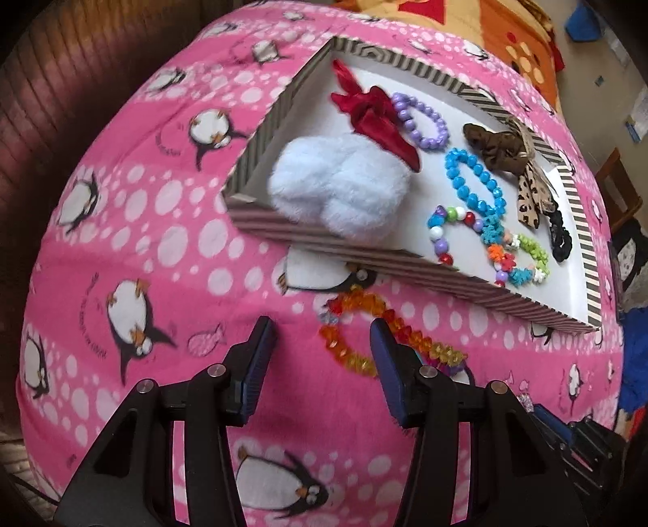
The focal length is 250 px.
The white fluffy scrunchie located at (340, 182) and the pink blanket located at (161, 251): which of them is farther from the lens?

The pink blanket.

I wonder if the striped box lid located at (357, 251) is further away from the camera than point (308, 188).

Yes.

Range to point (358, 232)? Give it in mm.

87 mm.

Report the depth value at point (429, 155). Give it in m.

0.172 m.

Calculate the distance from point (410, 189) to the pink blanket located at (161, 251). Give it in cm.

16.1 cm.

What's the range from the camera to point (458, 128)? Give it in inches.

7.6 in.

